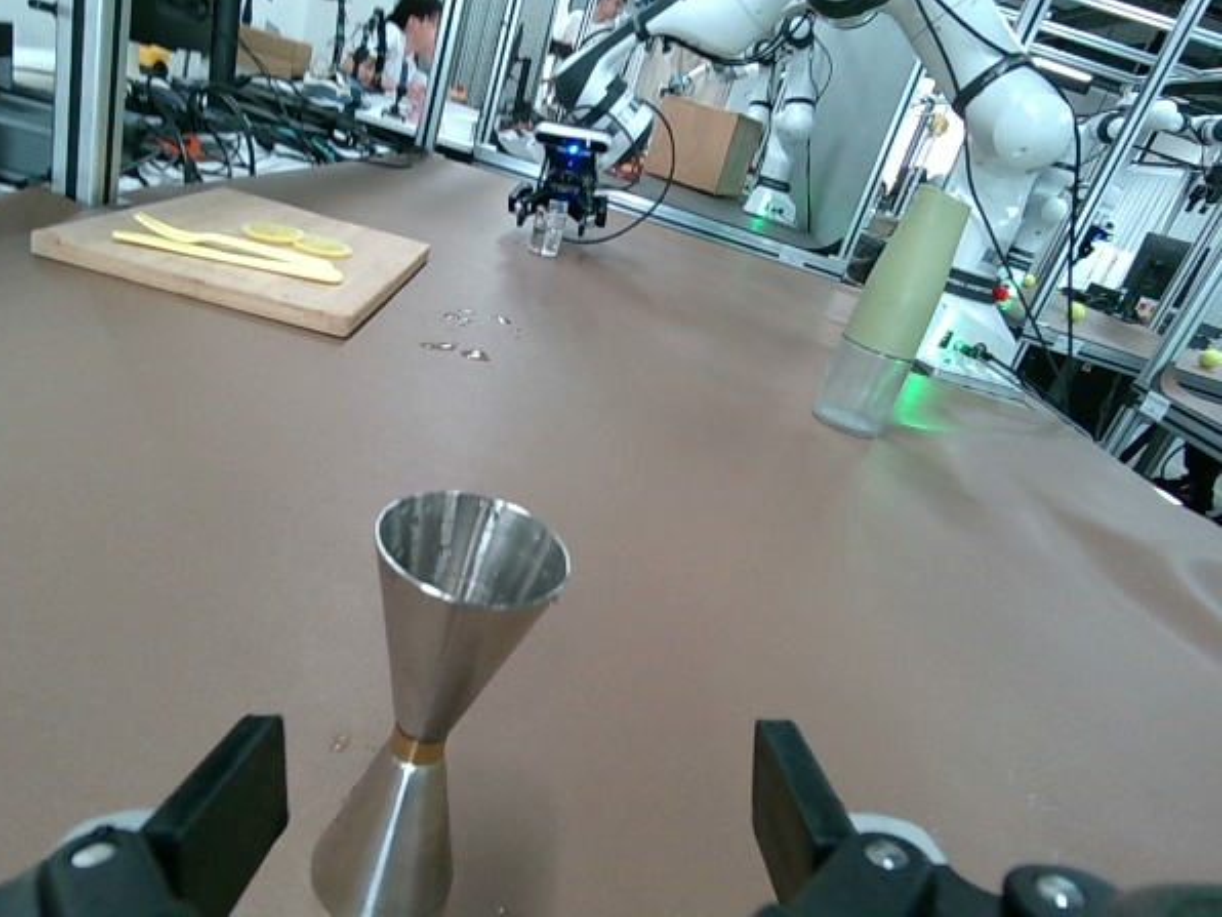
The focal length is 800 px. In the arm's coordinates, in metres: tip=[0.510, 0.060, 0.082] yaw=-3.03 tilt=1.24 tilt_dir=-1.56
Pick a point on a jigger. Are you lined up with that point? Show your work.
Jigger: at (472, 569)
Where the gripper would land if lowered straight down: below the picture
Gap right in the picture ≈ -0.016 m
Gap up in the picture ≈ 0.048 m
Picture right, in the arm's axes = (cos(yaw), sin(yaw)) = (cos(-3.03), sin(-3.03)) = (-0.994, -0.111)
Picture up, in the arm's axes = (-sin(yaw), cos(yaw)) = (0.111, -0.994)
Move = gap right * picture right + gap up * picture up = -0.016 * (-0.994, -0.111) + 0.048 * (0.111, -0.994) = (0.021, -0.046) m
Goal = tip + move = (0.510, 0.060) + (0.021, -0.046) = (0.531, 0.014) m
Length of the move = sqrt(0.021^2 + (-0.046)^2) = 0.051 m
Lined up (within 0.02 m)? 0.051 >= 0.02, so no
